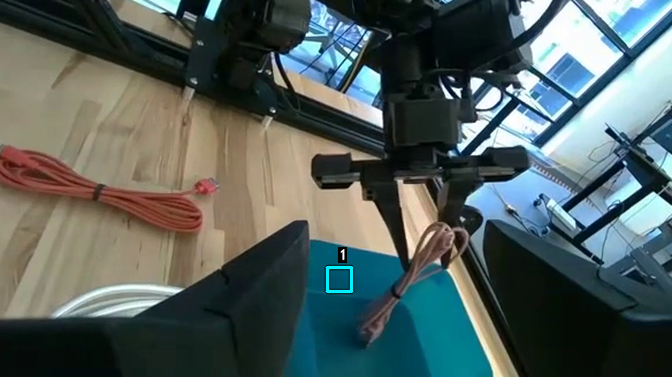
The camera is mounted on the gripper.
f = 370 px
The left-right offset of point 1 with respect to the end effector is 3.9 centimeters left.
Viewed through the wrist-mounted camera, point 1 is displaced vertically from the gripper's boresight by 17.3 centimeters down.
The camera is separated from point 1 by 36.6 centimeters.
